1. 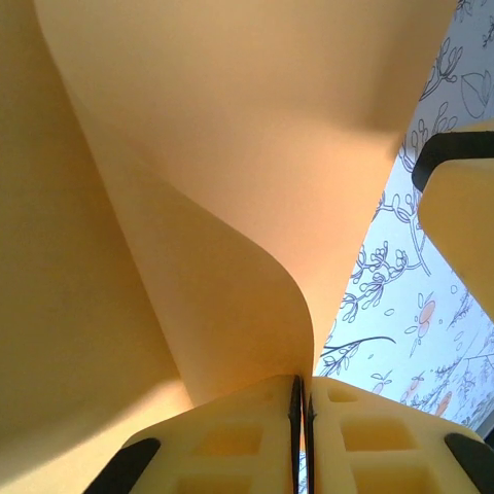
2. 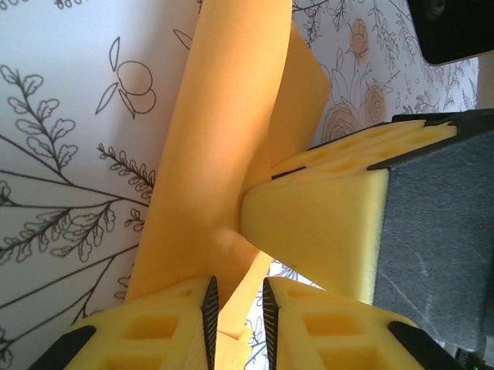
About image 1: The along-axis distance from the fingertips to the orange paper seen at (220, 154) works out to 1.4 cm.
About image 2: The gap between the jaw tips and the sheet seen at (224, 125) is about 4.9 cm.
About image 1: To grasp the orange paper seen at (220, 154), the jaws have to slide left.
